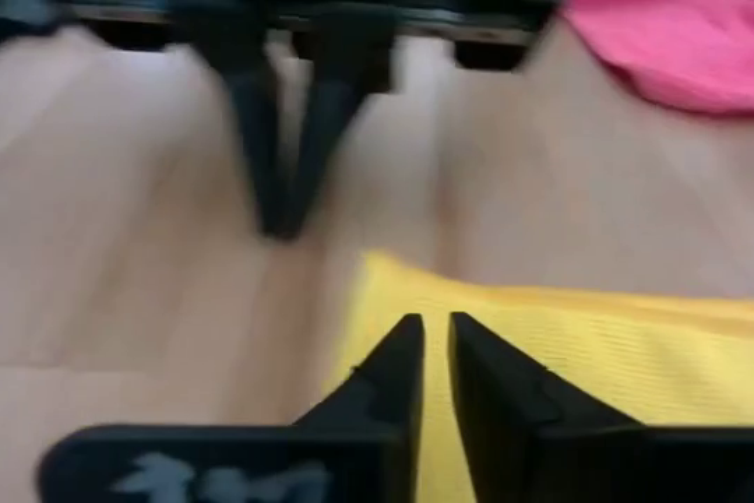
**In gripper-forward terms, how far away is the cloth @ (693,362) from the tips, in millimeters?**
In the pointing direction, the distance still to close between the jaws and the cloth @ (693,362) is 29 millimetres.

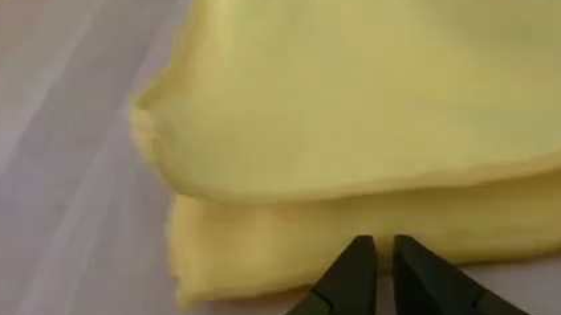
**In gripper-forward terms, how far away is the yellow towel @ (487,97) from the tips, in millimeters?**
In the pointing direction, the distance still to close between the jaws and the yellow towel @ (487,97) is 30 millimetres.

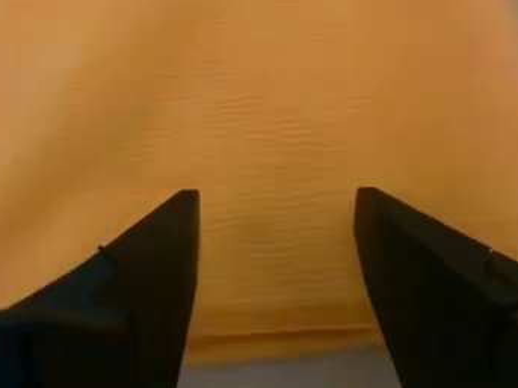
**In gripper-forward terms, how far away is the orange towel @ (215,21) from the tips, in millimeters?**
In the pointing direction, the distance still to close between the jaws and the orange towel is 51 millimetres.

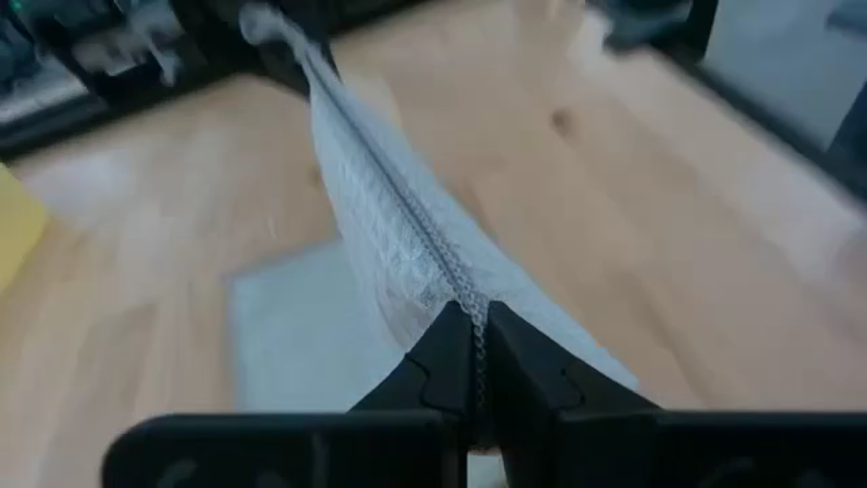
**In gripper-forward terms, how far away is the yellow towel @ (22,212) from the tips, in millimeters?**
In the pointing direction, the distance still to close between the jaws and the yellow towel is 241 millimetres.

